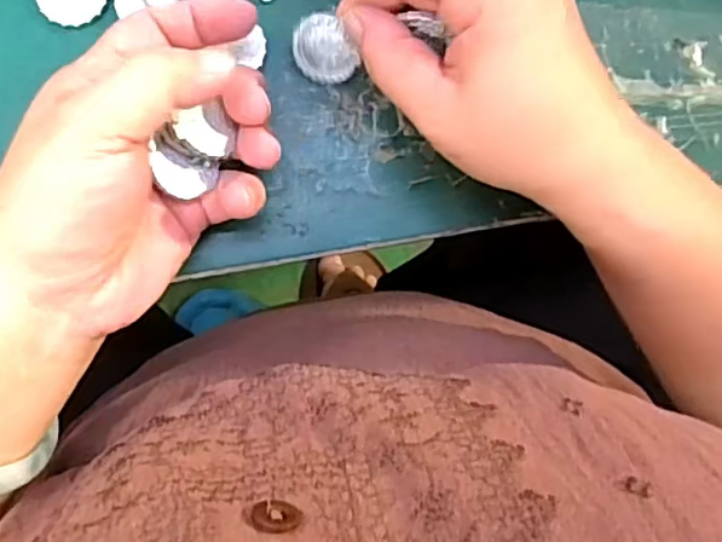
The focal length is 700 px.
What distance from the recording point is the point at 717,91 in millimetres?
305

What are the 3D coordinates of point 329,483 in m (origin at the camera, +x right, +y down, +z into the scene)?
(-0.009, 0.057, 0.198)

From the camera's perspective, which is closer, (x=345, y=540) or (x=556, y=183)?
(x=345, y=540)

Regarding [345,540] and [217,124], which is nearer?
[345,540]

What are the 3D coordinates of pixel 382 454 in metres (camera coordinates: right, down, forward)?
(0.006, 0.051, 0.204)

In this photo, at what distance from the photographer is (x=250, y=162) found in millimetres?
242

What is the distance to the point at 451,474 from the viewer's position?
0.193 meters

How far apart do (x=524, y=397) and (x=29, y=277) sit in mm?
152

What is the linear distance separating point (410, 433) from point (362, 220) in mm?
104

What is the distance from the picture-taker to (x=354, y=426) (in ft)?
0.691

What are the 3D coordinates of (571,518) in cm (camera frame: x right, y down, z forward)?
(5.1, 5.9, 17.9)

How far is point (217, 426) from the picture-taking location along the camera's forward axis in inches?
8.88

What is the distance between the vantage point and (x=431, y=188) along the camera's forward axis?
0.948ft

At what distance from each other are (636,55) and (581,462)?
190mm

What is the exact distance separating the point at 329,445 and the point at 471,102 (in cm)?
11.5

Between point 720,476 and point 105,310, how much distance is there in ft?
0.590

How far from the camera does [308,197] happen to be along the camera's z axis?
28.1 centimetres

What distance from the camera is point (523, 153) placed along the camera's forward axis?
0.232 m

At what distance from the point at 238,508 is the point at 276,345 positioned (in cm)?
14.4

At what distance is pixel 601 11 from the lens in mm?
299
